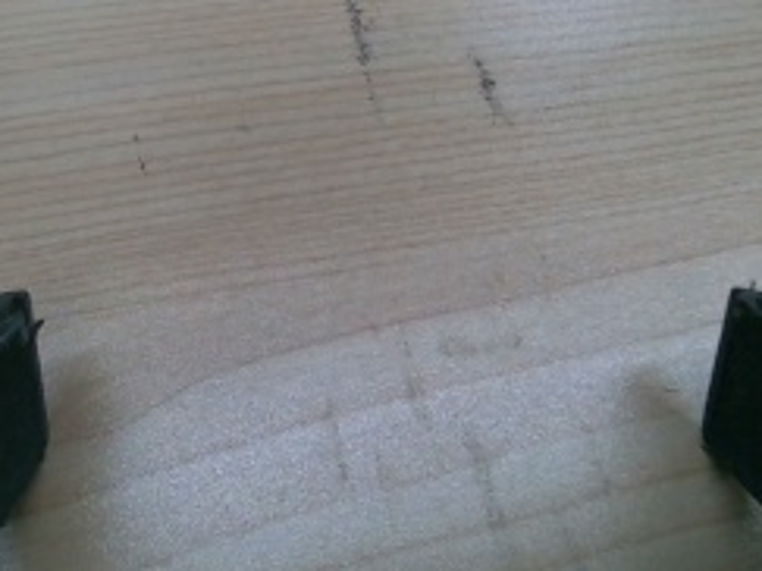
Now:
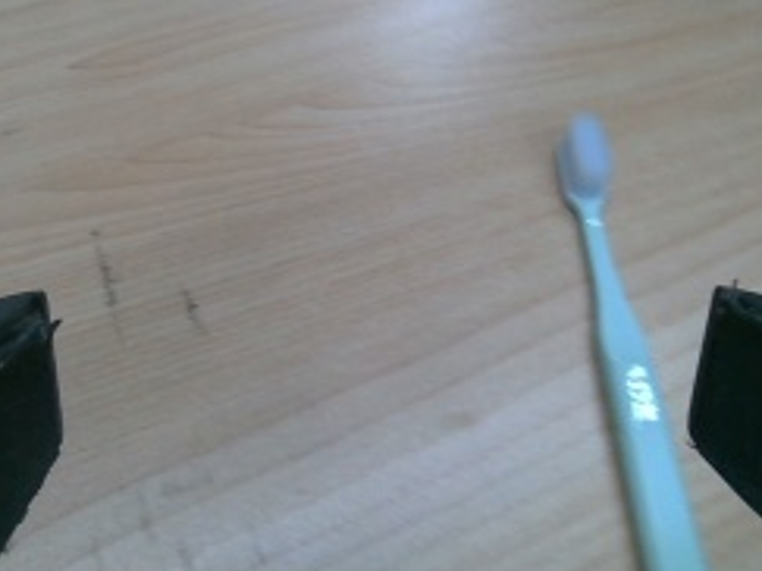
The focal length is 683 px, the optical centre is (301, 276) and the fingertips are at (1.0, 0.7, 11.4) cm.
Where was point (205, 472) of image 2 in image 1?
[510, 330]
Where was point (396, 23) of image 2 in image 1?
out of view
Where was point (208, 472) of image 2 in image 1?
[516, 331]
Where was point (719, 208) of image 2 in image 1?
out of view
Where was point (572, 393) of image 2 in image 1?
out of view
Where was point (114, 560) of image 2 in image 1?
[359, 437]
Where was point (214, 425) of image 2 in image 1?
[525, 261]
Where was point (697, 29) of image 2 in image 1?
out of view
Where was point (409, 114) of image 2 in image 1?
out of view
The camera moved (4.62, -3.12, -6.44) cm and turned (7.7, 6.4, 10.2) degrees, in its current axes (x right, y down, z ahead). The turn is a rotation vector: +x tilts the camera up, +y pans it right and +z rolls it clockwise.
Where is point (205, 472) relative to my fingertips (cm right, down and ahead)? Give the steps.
Match in image 1: (510, 330)
Lens distortion: small
Corrected for the turn = (510, 330) rotated by (-7.7, -6.4, -10.2) degrees = (446, 390)
Parallax in x = 446 - 205 = 241 px
Pixels from centre = 446 - 301 = 145 px
Depth = (focal length * move right - pixels from centre * move ahead) / parallax = (683 * 4.62 - 145 * (-6.44)) / 241 = (3155.46 - (-933.8)) / 241 = 4089.26 / 241 = 17.0 cm
Right of the camera = (x - centre x) * depth / focal length = (205 - 301) * 17.0 / 683 = -2.4 cm
Down from the camera = (y - centre y) * depth / focal length = (472 - 276) * 17.0 / 683 = 4.9 cm
From the fingertips = (right, down, depth) - fingertips = (-2.4, 4.9, 17.0) - (1.0, 0.7, 11.4) = (-3.4, 4.2, 5.6) cm
Between the fingers? no
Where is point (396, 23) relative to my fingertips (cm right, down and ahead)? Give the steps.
Match in image 1: out of view, so can't triangulate
Depth by eye ~ 26.8 cm
Right of the camera = (x - centre x) * depth / focal length = (396 - 301) * 26.8 / 683 = 3.7 cm
Down from the camera = (y - centre y) * depth / focal length = (23 - 276) * 26.8 / 683 = -9.9 cm
From the fingertips = (right, down, depth) - fingertips = (3.7, -9.9, 26.8) - (1.0, 0.7, 11.4) = (2.7, -10.6, 15.4) cm
Between the fingers? no
